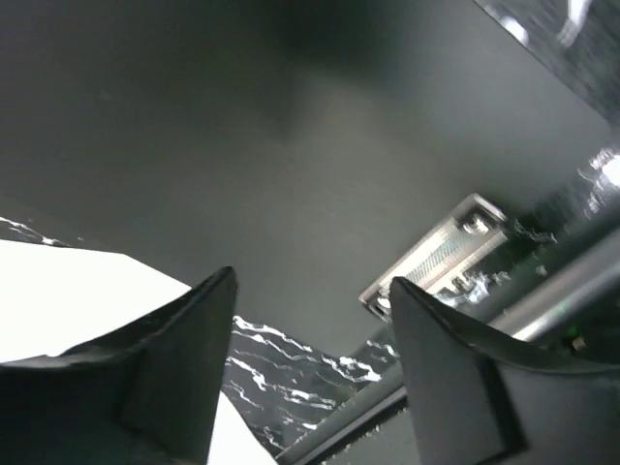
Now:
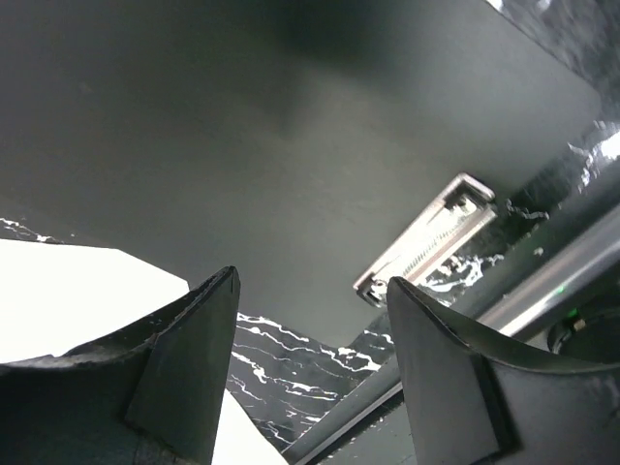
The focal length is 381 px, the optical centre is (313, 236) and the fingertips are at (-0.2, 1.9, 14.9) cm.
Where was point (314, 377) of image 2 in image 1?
[313, 385]
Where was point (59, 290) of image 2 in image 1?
[60, 292]
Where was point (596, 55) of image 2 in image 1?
[610, 89]
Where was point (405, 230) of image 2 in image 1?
[414, 246]
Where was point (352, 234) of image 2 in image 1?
[361, 248]
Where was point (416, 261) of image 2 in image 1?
[422, 276]
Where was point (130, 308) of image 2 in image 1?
[131, 313]
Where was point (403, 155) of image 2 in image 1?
[411, 167]
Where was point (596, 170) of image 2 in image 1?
[603, 197]
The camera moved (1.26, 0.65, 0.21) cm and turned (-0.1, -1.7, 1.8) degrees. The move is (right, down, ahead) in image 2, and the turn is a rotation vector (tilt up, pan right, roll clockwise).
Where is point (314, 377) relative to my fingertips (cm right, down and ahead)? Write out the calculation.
In image 1: (313, 385)
Lens distortion: small
With the camera's turn undone = (313, 385) rotated by (0.1, 1.7, -1.8) degrees = (329, 384)
Parallax in x = 329 - 314 = 15 px
Pixels from centre = 329 - 313 = 16 px
Depth = (focal length * move right - pixels from centre * move ahead) / parallax = (381 * 1.26 - 16 * 0.21) / 15 = (480.06 - 3.36) / 15 = 476.7 / 15 = 31.8 cm
Right of the camera = (x - centre x) * depth / focal length = (314 - 313) * 31.8 / 381 = 0.1 cm
Down from the camera = (y - centre y) * depth / focal length = (377 - 236) * 31.8 / 381 = 11.8 cm
From the fingertips = (right, down, depth) - fingertips = (0.1, 11.8, 31.8) - (-0.2, 1.9, 14.9) = (0.3, 9.9, 16.9) cm
Between the fingers? no
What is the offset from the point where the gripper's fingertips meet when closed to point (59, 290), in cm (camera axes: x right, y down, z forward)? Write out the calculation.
In image 1: (60, 292)
Lens distortion: small
With the camera's turn undone = (60, 292) rotated by (0.1, 1.7, -1.8) degrees = (78, 298)
Parallax in x = 78 - 59 = 19 px
Pixels from centre = 78 - 313 = -235 px
Depth = (focal length * move right - pixels from centre * move ahead) / parallax = (381 * 1.26 - (-235) * 0.21) / 19 = (480.06 - (-49.35)) / 19 = 529.41 / 19 = 27.9 cm
Right of the camera: about -18.9 cm
Down from the camera: about 4.0 cm
From the fingertips = (right, down, depth) - fingertips = (-18.9, 4.0, 27.9) - (-0.2, 1.9, 14.9) = (-18.7, 2.1, 13.0) cm
Between the fingers? no
